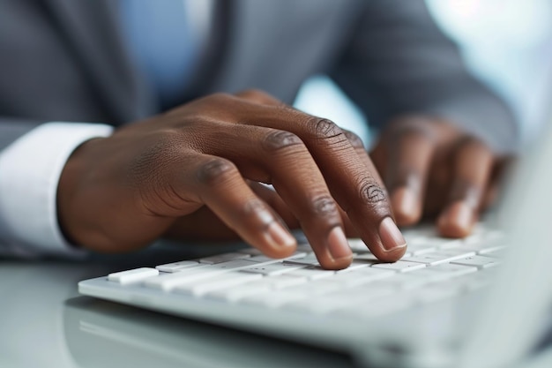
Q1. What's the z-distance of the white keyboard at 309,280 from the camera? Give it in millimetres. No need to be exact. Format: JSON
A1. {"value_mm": 467}

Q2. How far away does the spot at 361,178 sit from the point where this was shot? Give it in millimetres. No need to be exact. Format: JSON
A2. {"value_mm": 539}

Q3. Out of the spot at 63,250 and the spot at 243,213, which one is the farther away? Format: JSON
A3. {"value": "spot at 63,250"}

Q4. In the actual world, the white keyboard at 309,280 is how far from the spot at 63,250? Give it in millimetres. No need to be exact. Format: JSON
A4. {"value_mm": 253}

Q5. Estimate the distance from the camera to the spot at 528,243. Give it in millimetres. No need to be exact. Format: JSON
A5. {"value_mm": 379}

